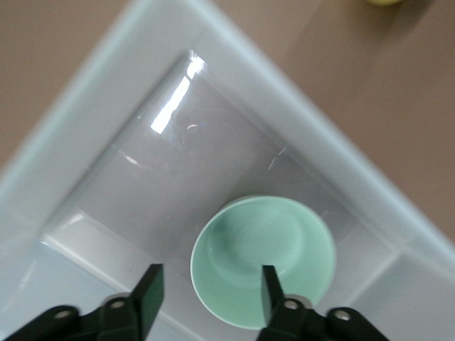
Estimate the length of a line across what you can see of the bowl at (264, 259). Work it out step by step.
Real size ≈ 12.4 cm
Edge pixels: (194, 287), (329, 230)
Apparent size = √((329 − 194)² + (287 − 230)²) = 147 px
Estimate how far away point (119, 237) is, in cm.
25.9
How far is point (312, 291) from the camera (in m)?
0.257
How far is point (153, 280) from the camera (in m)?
0.140
